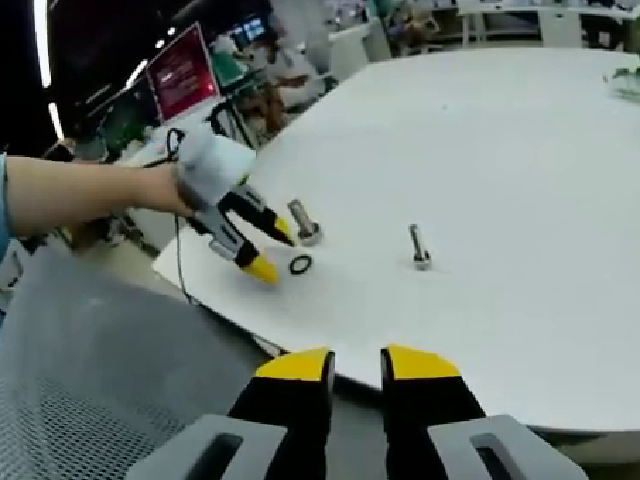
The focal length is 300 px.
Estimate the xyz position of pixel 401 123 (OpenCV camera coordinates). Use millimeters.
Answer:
(178, -255, 604)

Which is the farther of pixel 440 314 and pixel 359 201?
pixel 359 201

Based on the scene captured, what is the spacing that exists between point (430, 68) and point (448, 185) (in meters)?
0.693

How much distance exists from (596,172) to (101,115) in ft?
18.578

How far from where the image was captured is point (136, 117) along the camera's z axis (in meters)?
3.774

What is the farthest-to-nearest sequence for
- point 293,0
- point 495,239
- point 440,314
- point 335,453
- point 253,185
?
1. point 293,0
2. point 253,185
3. point 495,239
4. point 440,314
5. point 335,453

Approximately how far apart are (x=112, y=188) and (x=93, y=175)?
0.104ft

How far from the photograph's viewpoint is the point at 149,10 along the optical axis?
295.9 cm

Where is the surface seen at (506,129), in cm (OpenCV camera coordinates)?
(34.1, -20.0, 44.5)

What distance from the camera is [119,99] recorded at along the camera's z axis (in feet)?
11.825

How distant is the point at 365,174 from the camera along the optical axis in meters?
0.513

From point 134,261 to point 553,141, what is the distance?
354.0cm

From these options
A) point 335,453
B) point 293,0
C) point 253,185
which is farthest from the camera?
point 293,0

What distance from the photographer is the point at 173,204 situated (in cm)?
32.3

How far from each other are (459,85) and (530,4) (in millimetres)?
2815

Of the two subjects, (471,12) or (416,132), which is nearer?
(416,132)

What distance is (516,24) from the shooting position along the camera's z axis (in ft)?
8.363

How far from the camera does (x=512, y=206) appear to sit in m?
0.326

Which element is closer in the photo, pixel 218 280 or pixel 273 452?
pixel 273 452

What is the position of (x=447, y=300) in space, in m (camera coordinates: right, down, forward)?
(0.129, 0.063, 0.284)

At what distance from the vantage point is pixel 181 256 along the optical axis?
1.910ft

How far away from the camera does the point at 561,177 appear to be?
31.5cm

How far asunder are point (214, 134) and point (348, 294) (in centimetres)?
23.1
